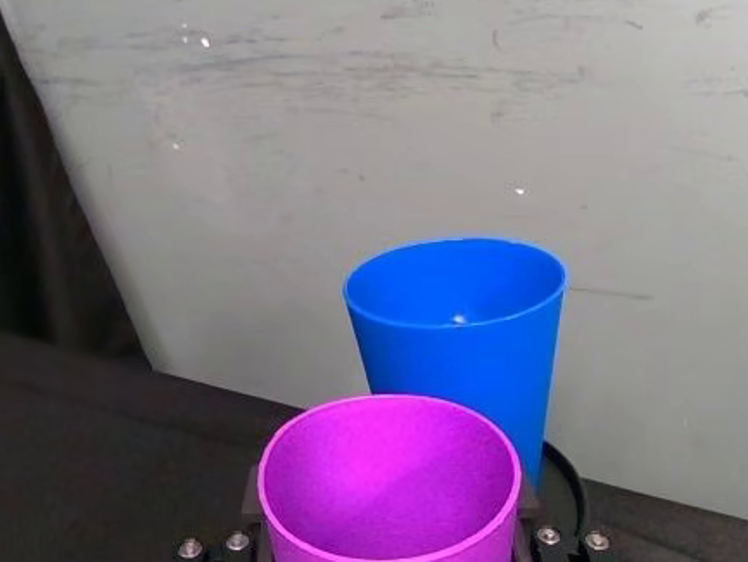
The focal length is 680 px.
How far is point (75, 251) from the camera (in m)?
0.879
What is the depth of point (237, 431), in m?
0.431
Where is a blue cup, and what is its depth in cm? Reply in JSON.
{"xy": [486, 325], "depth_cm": 17.7}
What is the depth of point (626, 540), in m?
0.310
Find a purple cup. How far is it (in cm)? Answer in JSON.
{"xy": [386, 490], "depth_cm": 15.3}
